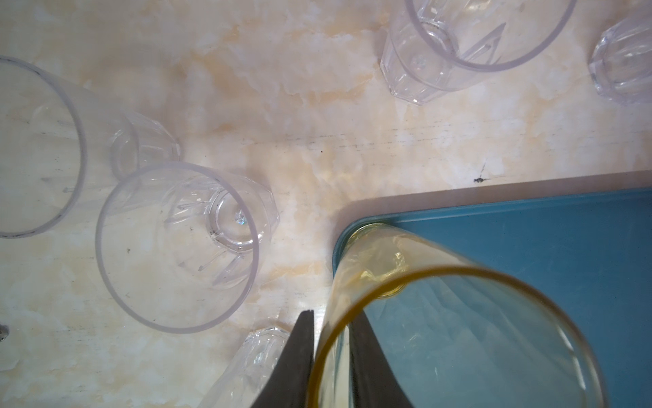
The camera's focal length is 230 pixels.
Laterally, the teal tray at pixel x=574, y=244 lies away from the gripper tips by 8.4 inches to the right.
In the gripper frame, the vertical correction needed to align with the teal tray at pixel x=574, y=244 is 1.4 inches down.
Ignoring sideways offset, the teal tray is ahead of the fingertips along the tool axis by 3.8 inches.
